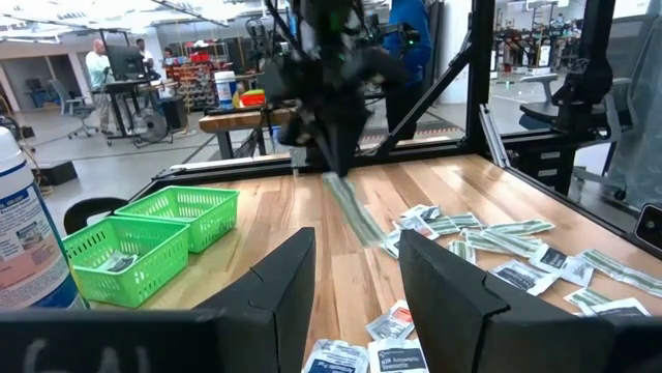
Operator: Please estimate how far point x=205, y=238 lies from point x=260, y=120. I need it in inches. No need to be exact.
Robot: Straight line: 57 inches.
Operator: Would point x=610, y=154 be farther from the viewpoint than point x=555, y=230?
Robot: yes
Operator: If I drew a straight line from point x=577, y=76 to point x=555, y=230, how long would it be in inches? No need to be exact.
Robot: Roughly 20 inches in a straight line.
